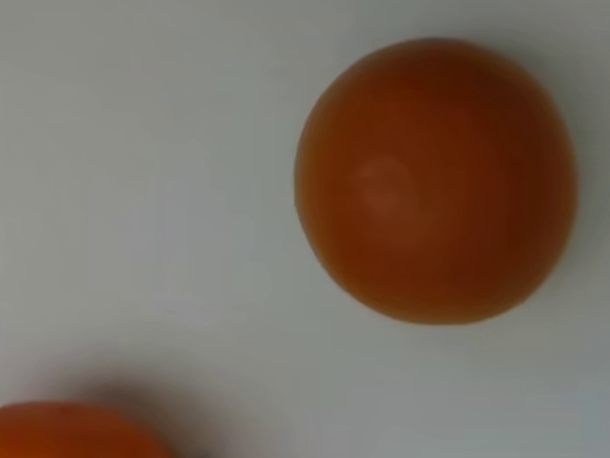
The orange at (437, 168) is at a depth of 23.0cm.
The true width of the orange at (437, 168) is 6.5cm.
